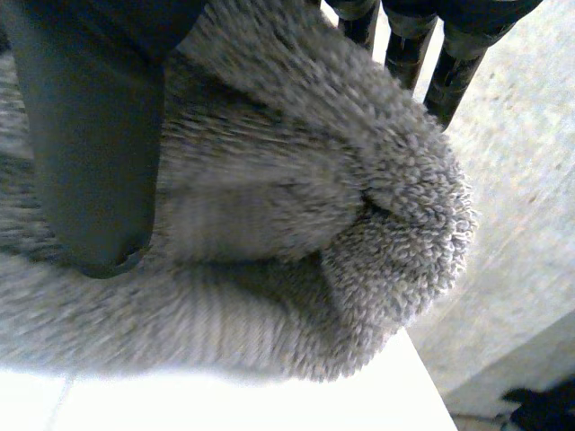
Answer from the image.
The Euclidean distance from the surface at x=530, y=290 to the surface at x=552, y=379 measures 46.3cm.
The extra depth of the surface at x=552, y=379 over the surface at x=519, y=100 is 49.2cm.
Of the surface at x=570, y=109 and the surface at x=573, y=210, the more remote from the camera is the surface at x=573, y=210.
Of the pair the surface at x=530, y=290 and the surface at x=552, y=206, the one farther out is the surface at x=530, y=290.
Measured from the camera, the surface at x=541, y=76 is 54.0cm away.
